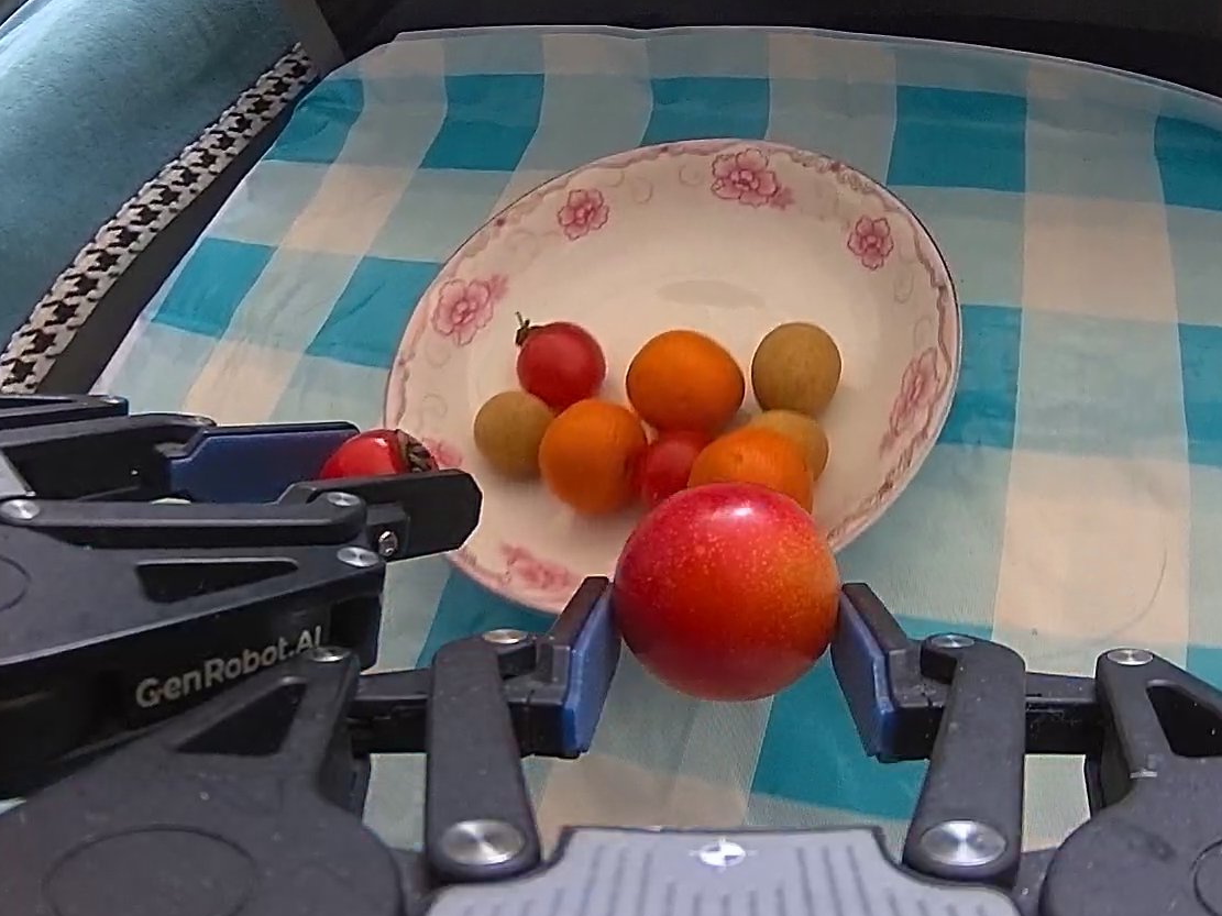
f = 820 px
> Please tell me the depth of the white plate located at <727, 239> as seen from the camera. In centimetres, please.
The camera is 29.3 cm from the white plate located at <727, 239>.
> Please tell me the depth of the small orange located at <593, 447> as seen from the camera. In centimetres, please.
The camera is 22.6 cm from the small orange located at <593, 447>.
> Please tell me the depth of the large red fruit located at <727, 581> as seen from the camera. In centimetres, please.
The camera is 12.2 cm from the large red fruit located at <727, 581>.
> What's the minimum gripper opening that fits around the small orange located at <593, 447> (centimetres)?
That'd be about 2.8 cm.
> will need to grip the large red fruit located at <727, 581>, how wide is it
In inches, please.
My estimate is 1.4 in.
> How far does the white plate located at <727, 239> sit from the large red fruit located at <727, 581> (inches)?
7.6 in
